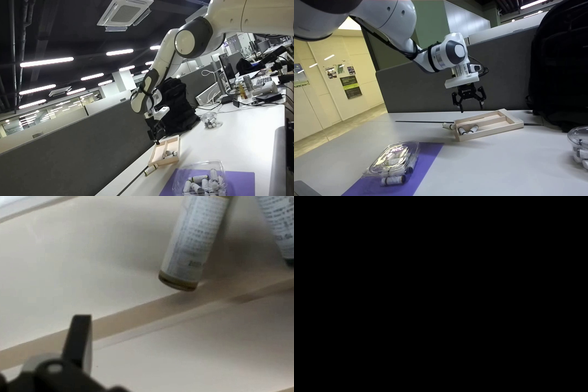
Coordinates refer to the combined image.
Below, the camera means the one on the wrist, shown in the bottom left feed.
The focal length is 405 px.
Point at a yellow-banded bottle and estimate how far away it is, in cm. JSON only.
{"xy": [196, 229], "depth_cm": 22.2}
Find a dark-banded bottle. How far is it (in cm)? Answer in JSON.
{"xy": [287, 206], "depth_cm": 21.2}
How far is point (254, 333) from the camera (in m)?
0.259
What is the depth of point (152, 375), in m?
0.271
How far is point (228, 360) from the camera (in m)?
0.265
